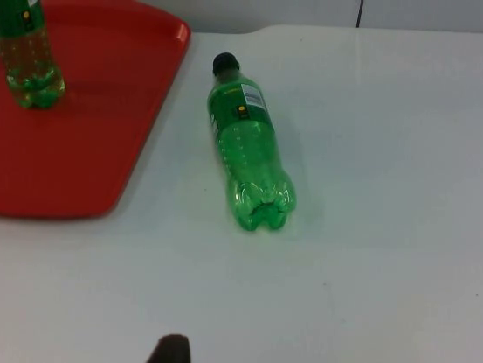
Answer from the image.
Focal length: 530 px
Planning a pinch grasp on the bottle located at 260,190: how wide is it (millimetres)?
57 mm
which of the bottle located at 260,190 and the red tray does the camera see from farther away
The red tray
